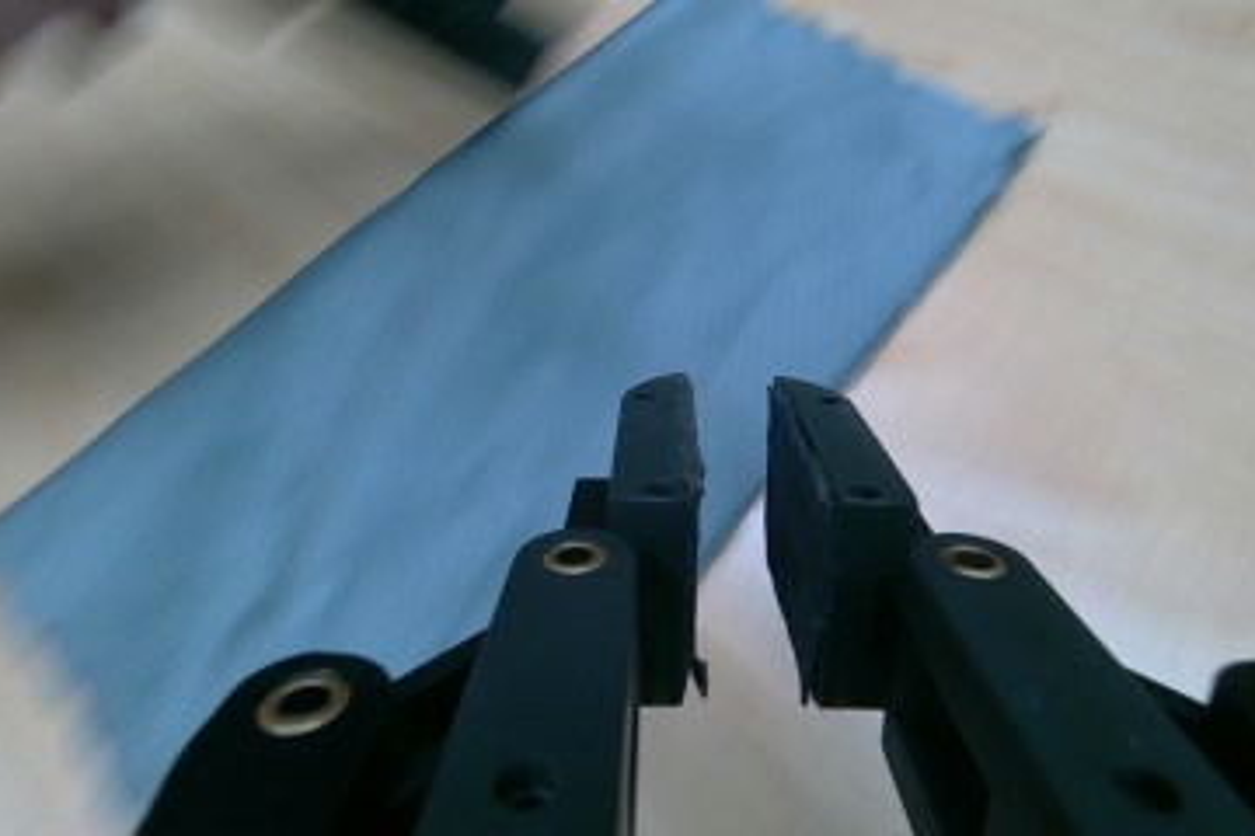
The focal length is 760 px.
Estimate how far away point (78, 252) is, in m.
0.200
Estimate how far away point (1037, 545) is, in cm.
14.1
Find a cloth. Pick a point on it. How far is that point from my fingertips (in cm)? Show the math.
Where the fingertips would meet: pixel (728, 461), depth ≈ 11.2 cm
Cloth: pixel (702, 217), depth ≈ 19.2 cm
Ahead = object depth - fingertip depth = 19.2 - 11.2 = 8.0 cm
Right of the fingertips ≈ 0.0 cm
Down from the fingertips ≈ -5.7 cm
Distance = √(ahead² + right² + down²) = √(8.0² + 0.0² + (-5.7)²) = 9.8 cm
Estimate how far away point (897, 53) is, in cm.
22.3
